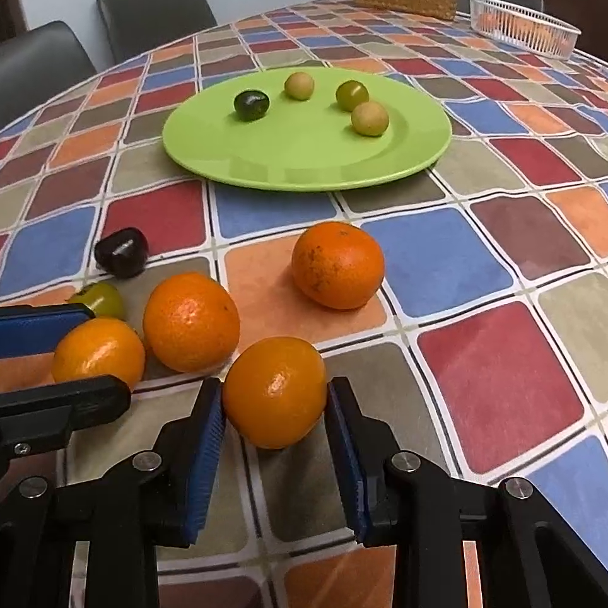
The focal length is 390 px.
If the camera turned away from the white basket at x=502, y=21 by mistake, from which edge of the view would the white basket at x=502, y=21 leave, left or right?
right

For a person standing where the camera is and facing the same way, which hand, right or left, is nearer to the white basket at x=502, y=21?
right

